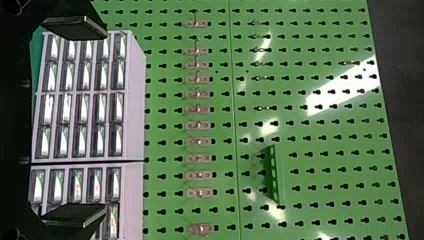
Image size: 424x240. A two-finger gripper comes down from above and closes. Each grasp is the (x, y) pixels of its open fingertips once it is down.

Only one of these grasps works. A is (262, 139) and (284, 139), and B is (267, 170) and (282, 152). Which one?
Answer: B

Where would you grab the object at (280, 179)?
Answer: [[264, 172], [286, 171]]

